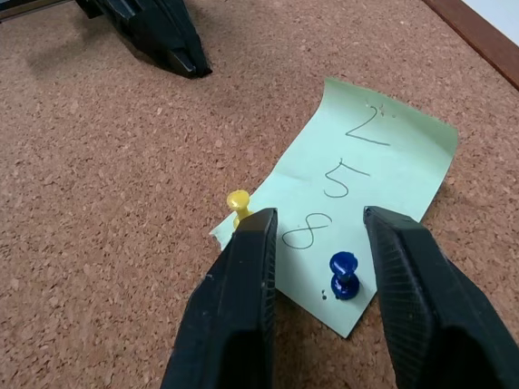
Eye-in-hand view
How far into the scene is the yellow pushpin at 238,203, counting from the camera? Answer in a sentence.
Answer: Relative to the camera, the yellow pushpin at 238,203 sits at a depth of 0.100m.
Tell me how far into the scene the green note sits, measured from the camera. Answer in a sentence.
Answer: The green note sits 0.123m from the camera.
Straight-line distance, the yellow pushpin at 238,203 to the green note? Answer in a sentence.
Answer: Going straight from the yellow pushpin at 238,203 to the green note covers 0.047m.
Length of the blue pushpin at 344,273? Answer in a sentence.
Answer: The longest side of the blue pushpin at 344,273 is approximately 0.013m.
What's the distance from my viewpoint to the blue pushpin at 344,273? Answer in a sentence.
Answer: The blue pushpin at 344,273 is at a depth of 0.088m.
